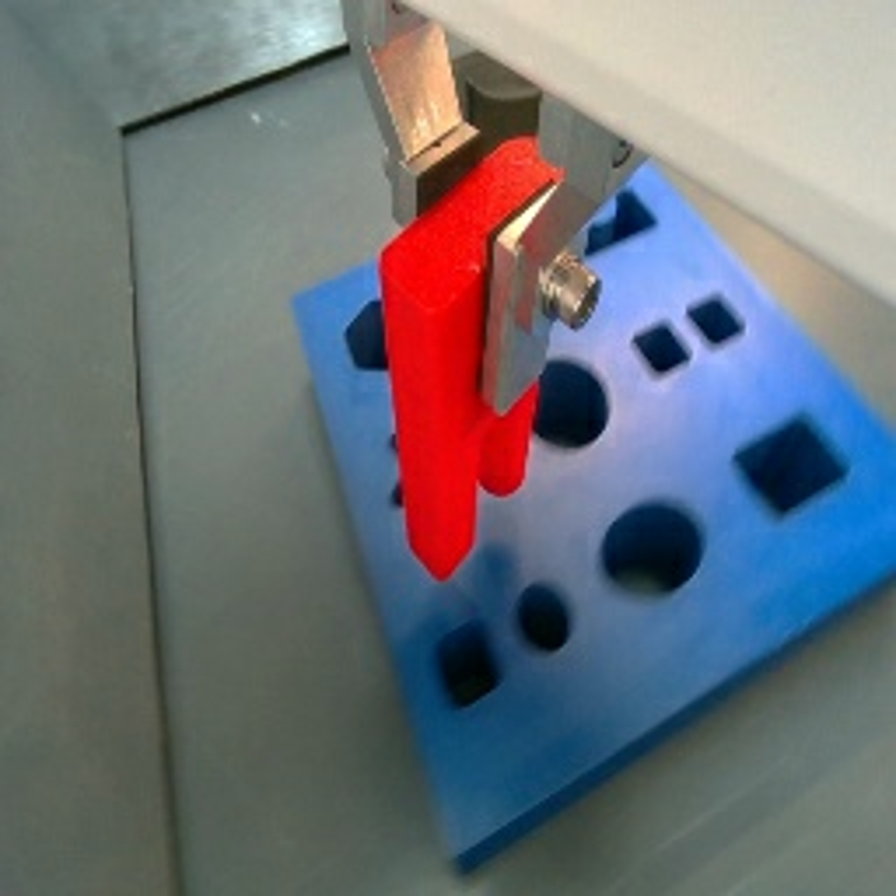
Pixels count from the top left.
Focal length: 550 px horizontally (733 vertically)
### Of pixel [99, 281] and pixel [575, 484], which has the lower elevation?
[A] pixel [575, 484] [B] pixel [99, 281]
B

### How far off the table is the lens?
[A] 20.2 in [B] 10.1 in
B

